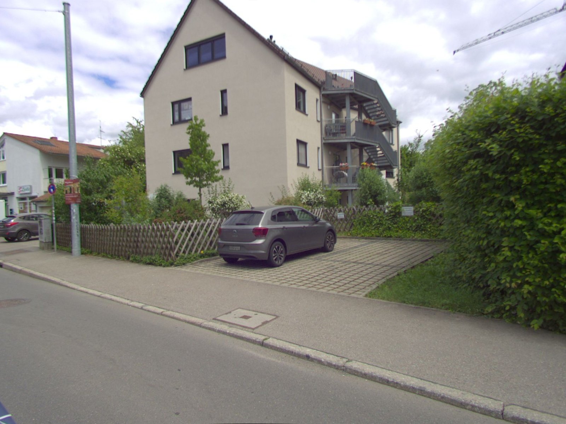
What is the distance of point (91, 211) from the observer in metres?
13.1

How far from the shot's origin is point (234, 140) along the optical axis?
711 inches

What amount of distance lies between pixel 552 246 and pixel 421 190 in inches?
355

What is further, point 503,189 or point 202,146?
point 202,146

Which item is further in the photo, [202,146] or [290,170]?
[290,170]

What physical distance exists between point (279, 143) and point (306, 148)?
9.00 feet

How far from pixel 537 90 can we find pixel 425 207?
330 inches

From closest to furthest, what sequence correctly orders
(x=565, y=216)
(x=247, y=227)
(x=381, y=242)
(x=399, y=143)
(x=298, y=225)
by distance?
(x=565, y=216)
(x=247, y=227)
(x=298, y=225)
(x=381, y=242)
(x=399, y=143)

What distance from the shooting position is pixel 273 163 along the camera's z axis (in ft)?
56.1

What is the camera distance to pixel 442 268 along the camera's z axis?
7.14 m

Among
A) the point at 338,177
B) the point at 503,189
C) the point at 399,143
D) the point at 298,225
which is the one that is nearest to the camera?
the point at 503,189

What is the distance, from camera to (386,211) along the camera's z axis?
1317 centimetres

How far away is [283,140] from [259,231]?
9.46 meters

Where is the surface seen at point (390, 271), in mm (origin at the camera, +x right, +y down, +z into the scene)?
(2176, 1197, 7439)

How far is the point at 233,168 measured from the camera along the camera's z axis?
59.5 ft

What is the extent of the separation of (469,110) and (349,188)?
54.4 feet

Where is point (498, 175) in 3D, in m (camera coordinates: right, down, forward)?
(2.57, -0.42, 4.44)

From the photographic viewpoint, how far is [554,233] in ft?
13.1

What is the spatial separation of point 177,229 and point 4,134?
130ft

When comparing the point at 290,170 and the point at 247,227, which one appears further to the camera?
the point at 290,170

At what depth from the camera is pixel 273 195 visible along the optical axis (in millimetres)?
17180

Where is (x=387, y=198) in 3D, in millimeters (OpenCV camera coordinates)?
(3919, -494, 13654)

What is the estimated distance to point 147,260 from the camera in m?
9.45
